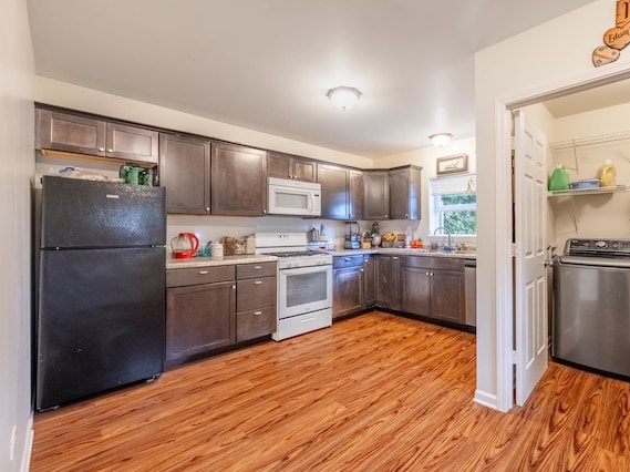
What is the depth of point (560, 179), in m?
2.90
